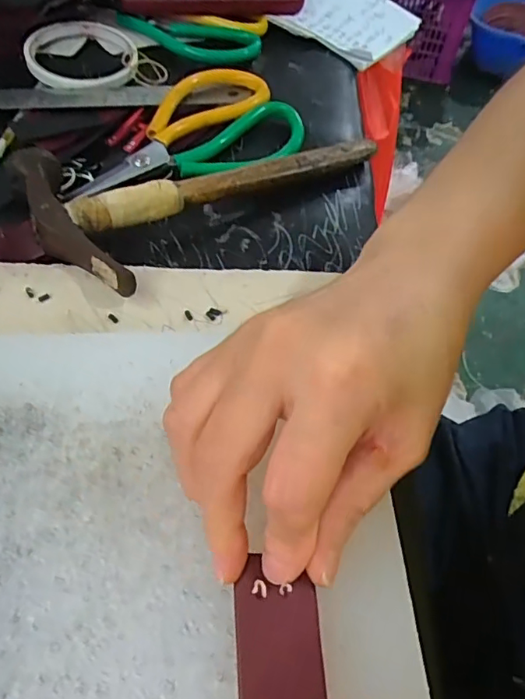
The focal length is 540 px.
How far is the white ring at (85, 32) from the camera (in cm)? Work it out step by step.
Edge pixels: (24, 59), (138, 51)
Physical size: about 9.1 cm
Size in pixels = sqrt((138 - 24)^2 + (59 - 51)^2) = 114 px
Distance from the camera = focal length * physical size / size in pixels = 540 * 9.1 / 114 = 43.1 cm
